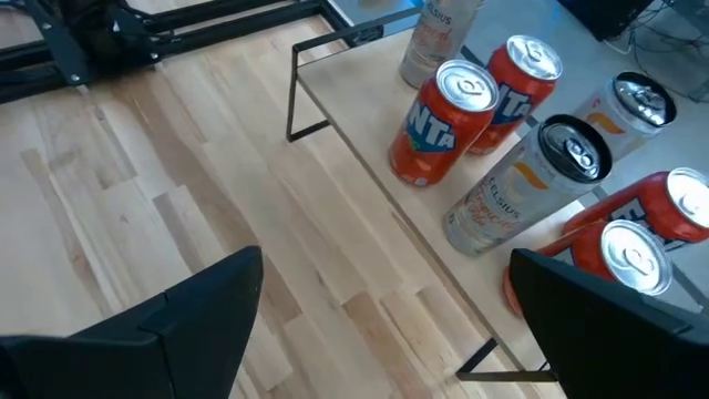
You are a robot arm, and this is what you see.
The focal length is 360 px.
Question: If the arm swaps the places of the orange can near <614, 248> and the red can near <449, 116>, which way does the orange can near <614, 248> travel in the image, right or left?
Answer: left

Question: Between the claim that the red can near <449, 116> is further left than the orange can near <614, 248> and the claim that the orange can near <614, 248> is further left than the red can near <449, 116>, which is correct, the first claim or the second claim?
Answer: the first claim

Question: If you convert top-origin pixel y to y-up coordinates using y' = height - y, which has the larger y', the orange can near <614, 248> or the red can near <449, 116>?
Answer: the red can

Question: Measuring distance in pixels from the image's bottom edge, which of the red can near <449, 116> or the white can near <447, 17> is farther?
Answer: the white can

